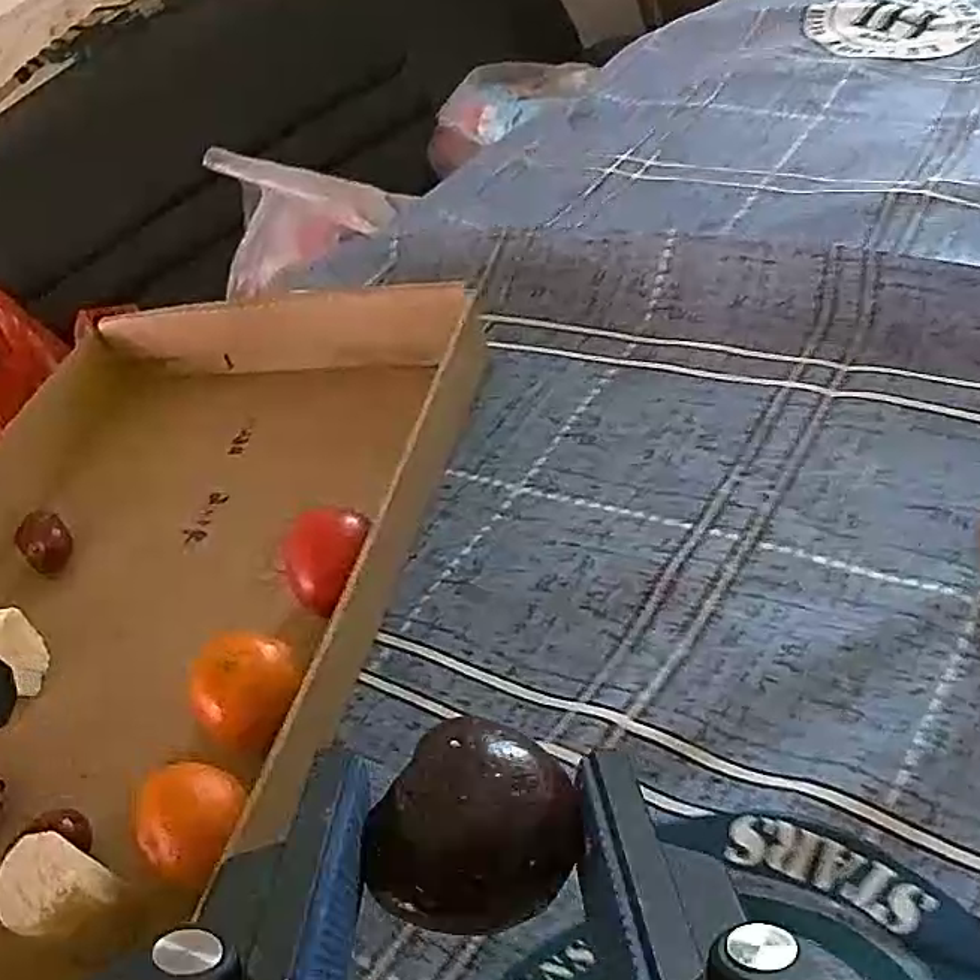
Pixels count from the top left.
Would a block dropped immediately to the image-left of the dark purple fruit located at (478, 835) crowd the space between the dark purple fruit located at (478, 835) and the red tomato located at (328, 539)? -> yes
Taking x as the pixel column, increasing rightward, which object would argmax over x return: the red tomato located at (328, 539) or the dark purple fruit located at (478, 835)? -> the dark purple fruit
